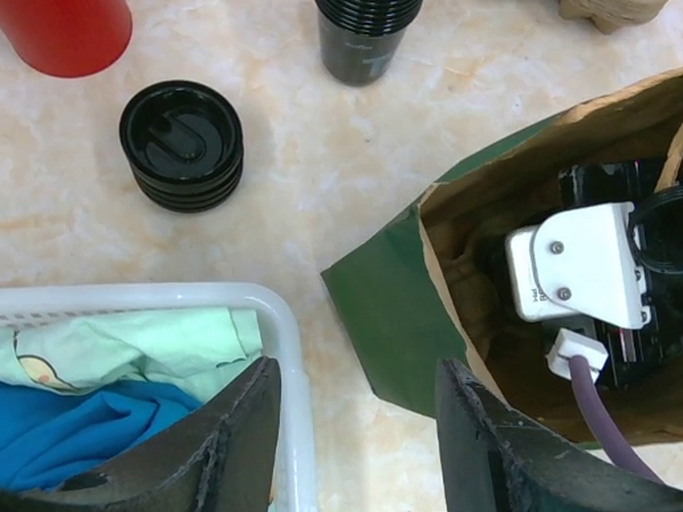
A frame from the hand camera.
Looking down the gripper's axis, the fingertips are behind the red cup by thirty-seven centimetres.
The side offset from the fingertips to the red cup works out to twenty-three centimetres to the left.
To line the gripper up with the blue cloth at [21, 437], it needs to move twenty-one centimetres to the left.
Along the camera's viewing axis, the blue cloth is thirty-five centimetres out.
